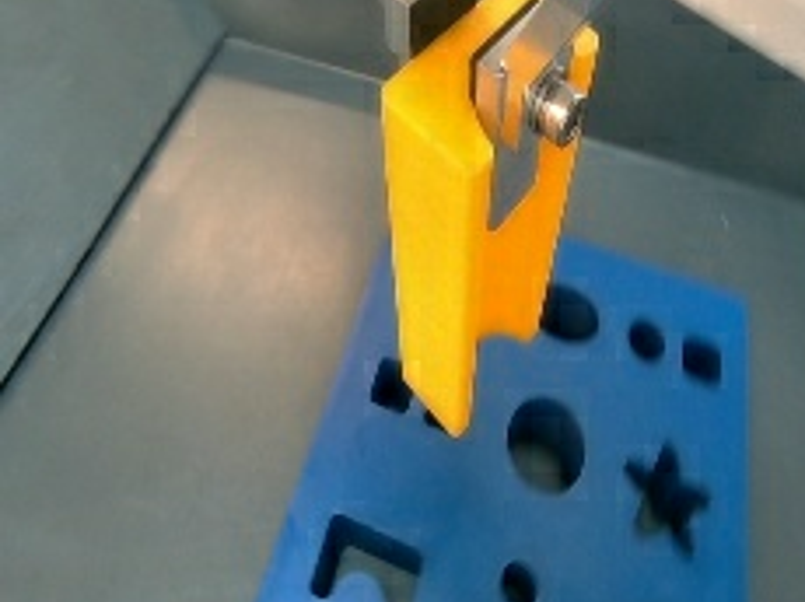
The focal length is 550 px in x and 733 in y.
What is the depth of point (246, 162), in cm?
44.9
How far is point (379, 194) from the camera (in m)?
0.44
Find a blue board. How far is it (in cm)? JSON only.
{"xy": [575, 554], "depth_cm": 27.3}
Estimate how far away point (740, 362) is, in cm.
32.1
